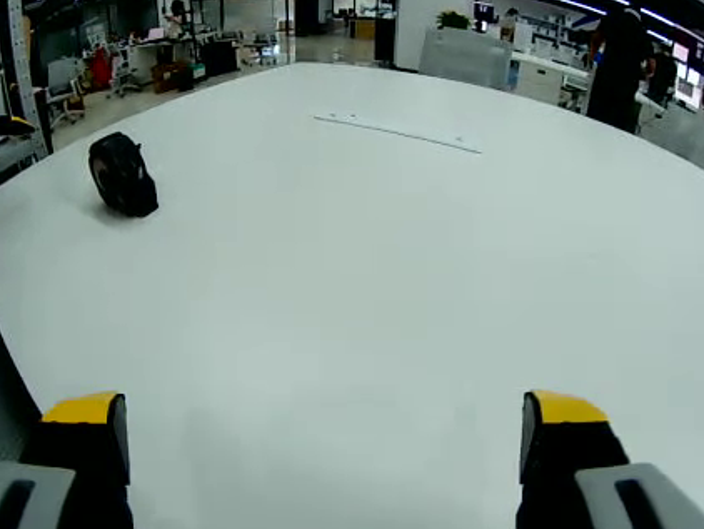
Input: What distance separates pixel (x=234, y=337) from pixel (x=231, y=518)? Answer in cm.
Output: 12 centimeters
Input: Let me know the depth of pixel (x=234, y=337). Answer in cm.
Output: 23 centimeters
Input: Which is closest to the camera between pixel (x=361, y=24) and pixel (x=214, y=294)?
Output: pixel (x=214, y=294)
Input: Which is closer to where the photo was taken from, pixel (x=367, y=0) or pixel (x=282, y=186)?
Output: pixel (x=282, y=186)
